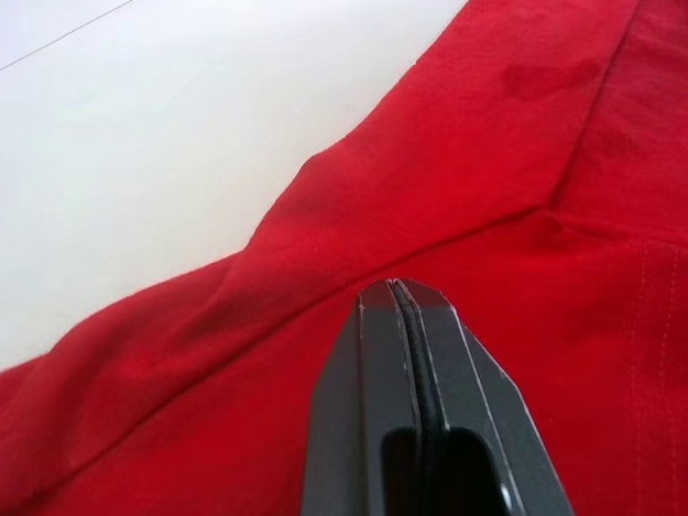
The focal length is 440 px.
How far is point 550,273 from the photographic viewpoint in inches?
4.14

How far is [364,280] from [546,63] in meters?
0.13

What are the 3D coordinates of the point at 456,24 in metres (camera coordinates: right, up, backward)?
(0.050, 0.105, -0.193)

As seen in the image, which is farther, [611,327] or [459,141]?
[459,141]

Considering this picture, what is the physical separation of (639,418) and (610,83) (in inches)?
5.25

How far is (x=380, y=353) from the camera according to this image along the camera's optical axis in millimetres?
65

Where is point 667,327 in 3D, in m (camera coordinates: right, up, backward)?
(0.072, -0.015, -0.094)

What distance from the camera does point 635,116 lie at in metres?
0.15

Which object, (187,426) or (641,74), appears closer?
(187,426)

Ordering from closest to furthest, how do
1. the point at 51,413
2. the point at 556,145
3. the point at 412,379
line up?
1. the point at 412,379
2. the point at 51,413
3. the point at 556,145

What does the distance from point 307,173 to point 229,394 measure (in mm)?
69

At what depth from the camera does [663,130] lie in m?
0.14

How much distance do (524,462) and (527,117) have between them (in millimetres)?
128

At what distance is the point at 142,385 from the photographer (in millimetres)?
93

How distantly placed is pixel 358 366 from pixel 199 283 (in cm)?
5.7

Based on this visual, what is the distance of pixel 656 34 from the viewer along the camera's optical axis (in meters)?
0.18

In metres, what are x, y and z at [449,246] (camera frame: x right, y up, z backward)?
(0.028, 0.003, -0.115)

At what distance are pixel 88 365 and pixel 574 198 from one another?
13.3cm

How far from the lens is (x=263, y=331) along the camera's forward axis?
0.10 meters

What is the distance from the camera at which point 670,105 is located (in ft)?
0.50

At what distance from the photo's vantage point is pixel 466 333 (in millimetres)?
69

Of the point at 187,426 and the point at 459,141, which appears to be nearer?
the point at 187,426

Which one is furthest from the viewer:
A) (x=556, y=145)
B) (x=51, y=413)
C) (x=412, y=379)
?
(x=556, y=145)
